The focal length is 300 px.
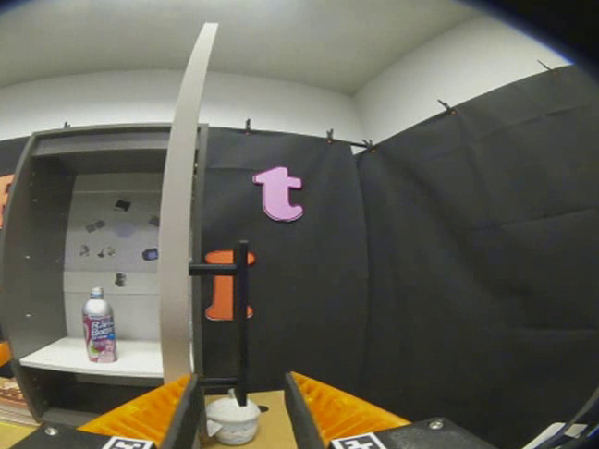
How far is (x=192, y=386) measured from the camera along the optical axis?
0.386 feet

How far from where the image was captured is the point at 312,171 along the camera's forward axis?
4.358 ft

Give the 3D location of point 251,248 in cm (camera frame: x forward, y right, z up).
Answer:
(111.4, -18.3, -10.7)

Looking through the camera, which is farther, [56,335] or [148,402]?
[56,335]

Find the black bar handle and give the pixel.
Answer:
(241,312)

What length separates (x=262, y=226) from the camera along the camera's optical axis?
1157mm

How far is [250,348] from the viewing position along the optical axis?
3.293ft

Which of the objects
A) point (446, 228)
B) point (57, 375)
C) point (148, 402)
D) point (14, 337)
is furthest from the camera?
point (446, 228)

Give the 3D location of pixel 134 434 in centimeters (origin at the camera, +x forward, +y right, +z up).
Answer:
(6.5, -5.5, -8.5)

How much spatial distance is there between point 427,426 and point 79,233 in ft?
3.168

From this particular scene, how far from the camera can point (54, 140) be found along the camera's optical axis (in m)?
0.492

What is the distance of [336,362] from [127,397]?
843 millimetres

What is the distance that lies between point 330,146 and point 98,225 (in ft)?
3.662

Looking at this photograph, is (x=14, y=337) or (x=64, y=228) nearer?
(x=14, y=337)

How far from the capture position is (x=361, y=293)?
4.031 feet

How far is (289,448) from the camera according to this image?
554 mm

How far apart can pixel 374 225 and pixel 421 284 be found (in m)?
0.388

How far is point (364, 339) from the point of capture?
1179 millimetres
